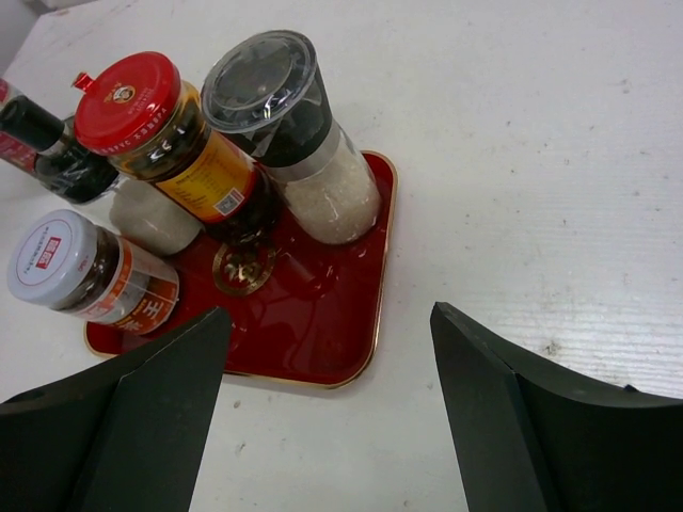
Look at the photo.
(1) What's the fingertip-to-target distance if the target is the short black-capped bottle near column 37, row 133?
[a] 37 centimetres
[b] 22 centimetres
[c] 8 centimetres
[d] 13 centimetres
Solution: [b] 22 centimetres
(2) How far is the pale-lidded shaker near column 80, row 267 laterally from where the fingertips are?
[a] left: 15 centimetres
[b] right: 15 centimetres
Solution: [a] left: 15 centimetres
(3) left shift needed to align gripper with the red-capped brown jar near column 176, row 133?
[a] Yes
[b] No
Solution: [a] Yes
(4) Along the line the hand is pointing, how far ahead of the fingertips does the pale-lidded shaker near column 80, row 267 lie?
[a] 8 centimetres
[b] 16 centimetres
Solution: [a] 8 centimetres
